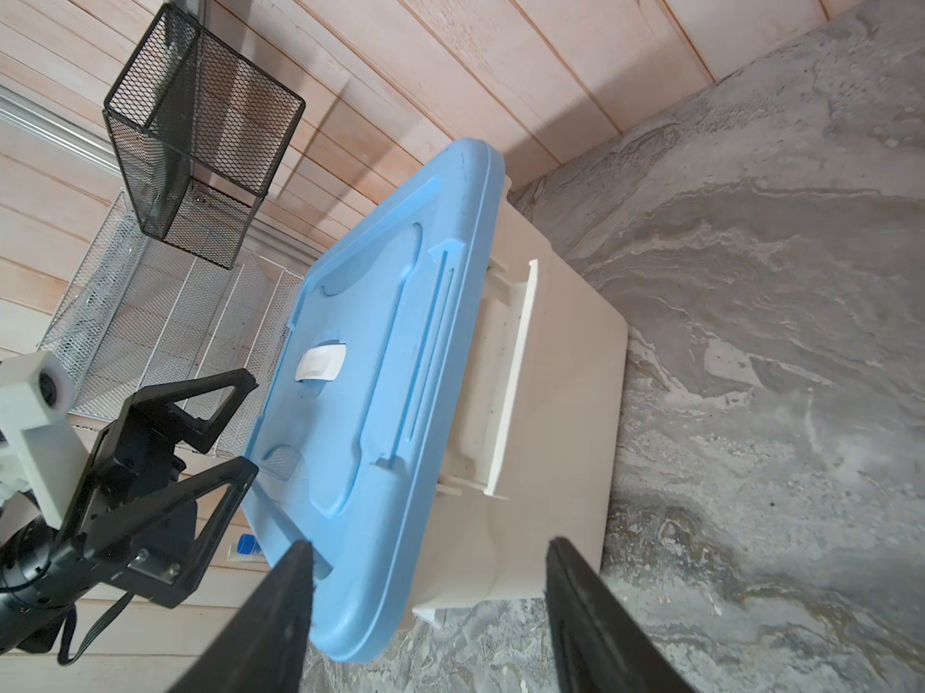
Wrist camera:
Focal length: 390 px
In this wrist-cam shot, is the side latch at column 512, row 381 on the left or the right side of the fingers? right
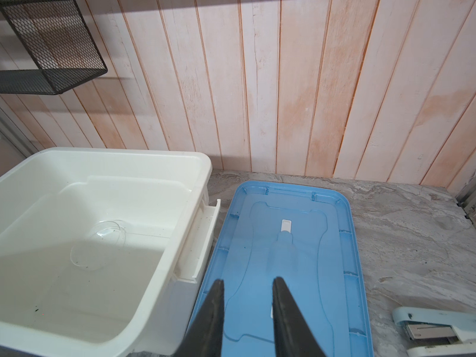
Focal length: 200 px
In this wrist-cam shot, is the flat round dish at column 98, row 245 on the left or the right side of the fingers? left
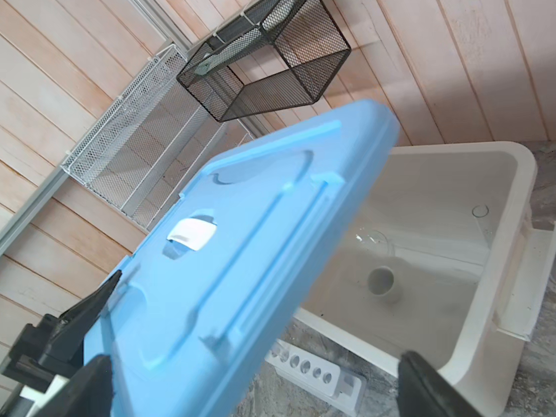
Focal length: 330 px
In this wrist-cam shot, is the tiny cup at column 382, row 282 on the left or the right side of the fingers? right
